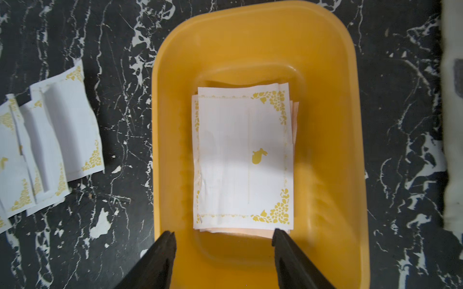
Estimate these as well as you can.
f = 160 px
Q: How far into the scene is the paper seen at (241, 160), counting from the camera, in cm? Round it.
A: 17 cm
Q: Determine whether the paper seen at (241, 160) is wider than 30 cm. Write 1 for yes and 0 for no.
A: 0
